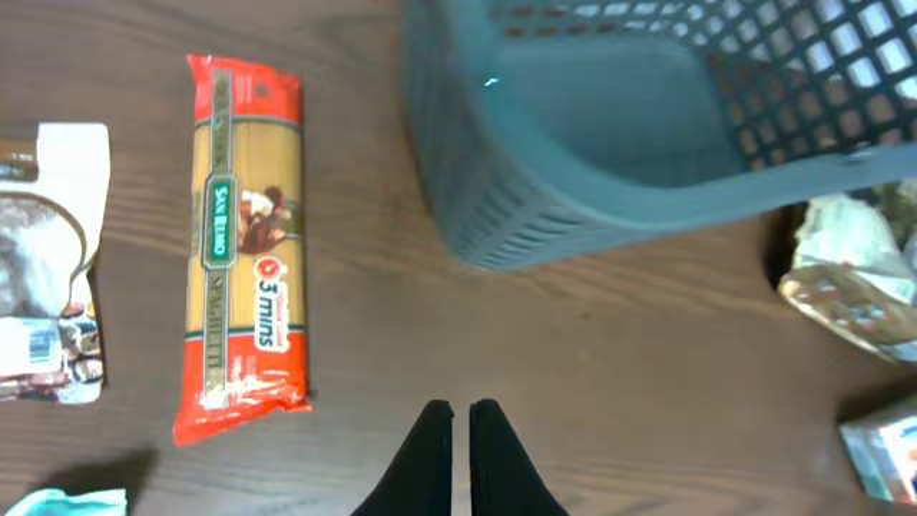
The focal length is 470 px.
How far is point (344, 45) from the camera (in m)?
0.477
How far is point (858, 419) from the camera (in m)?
0.486
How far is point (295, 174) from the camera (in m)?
0.406
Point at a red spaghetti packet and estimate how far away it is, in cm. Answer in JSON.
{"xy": [247, 327], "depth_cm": 35.2}
